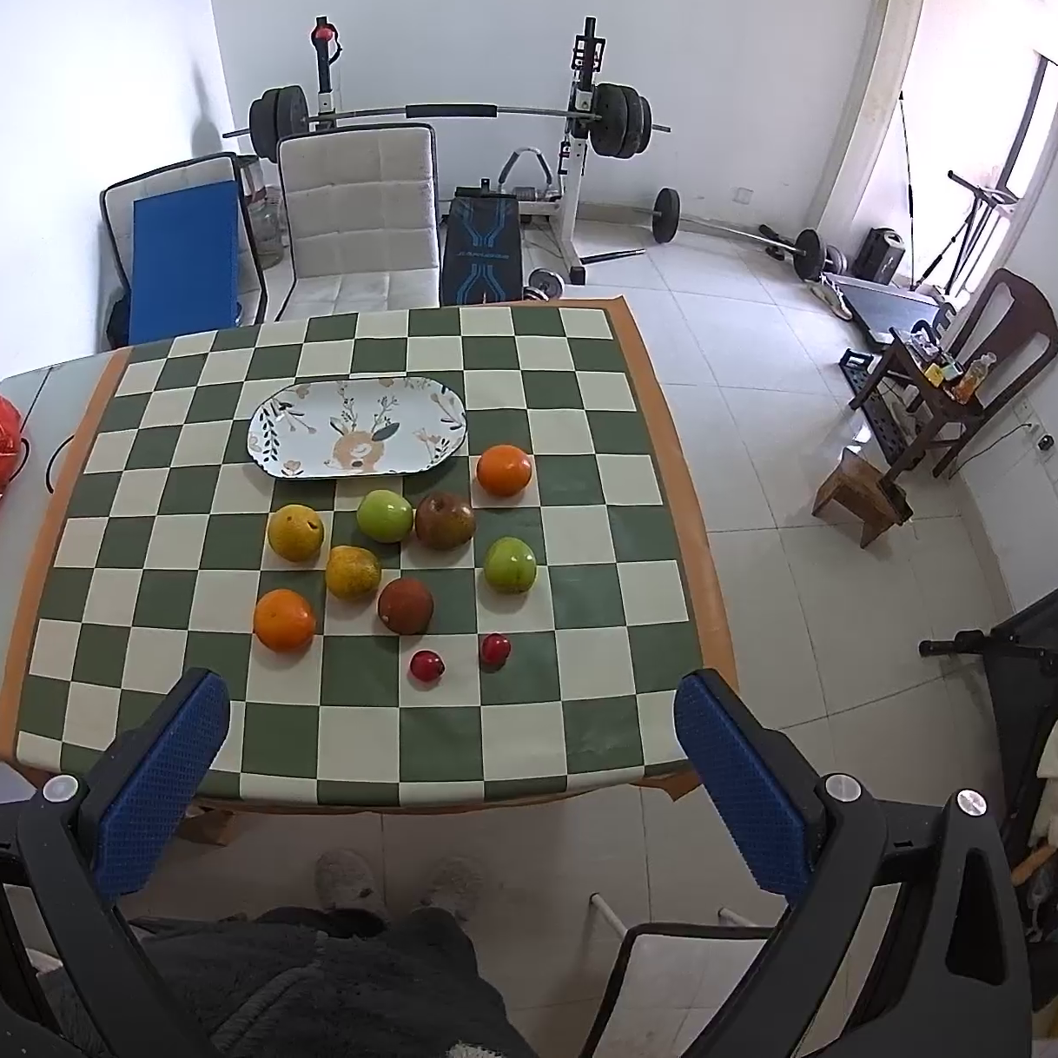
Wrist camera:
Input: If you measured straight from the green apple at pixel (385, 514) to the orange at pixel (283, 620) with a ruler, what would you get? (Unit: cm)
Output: 15.0 cm
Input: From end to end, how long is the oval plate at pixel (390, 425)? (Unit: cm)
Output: 27.5 cm
